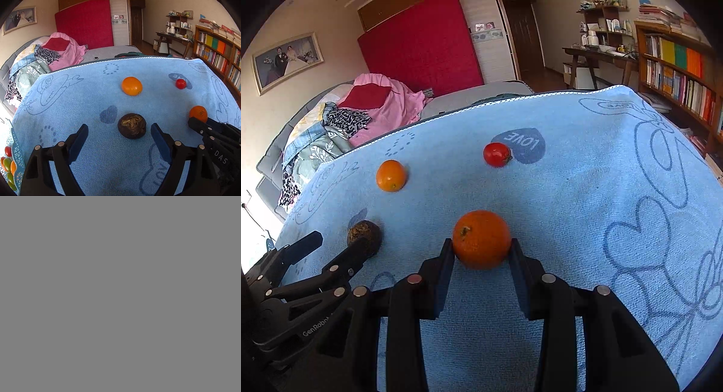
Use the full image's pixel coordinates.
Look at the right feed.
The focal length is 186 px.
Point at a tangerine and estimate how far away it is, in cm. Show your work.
Position in the image: (481, 238)
Endpoints: (451, 239), (511, 239)
Size in the image = 511 - 451 = 60 px
Real size ≈ 3.6 cm
Distance from the camera = focal length · real size / size in the image = 186 · 3.6 / 60 = 11.2 cm
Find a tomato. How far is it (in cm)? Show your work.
Position in the image: (496, 154)
Endpoints: (483, 155), (511, 155)
Size in the image = 511 - 483 = 28 px
Real size ≈ 2.8 cm
Distance from the camera = focal length · real size / size in the image = 186 · 2.8 / 28 = 18.6 cm
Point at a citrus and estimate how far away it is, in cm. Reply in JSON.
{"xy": [391, 176], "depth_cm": 18.6}
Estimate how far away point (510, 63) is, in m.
2.448
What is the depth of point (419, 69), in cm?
224.9
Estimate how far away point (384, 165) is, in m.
0.192
